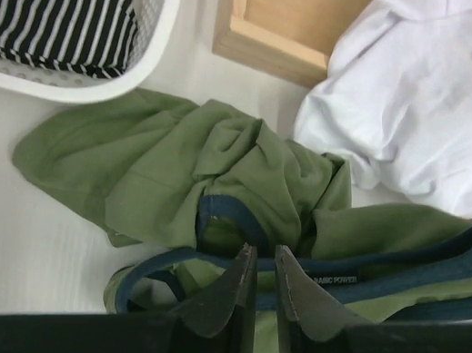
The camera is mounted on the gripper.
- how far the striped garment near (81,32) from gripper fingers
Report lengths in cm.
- 25.6 cm.
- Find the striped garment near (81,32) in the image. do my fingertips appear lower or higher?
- In the image, the fingertips appear lower than the striped garment near (81,32).
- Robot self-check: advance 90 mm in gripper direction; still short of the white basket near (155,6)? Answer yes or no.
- yes
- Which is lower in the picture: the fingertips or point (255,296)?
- Point (255,296) is lower in the picture.
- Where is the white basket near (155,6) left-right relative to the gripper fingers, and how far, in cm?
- Probably 9.2 cm left.
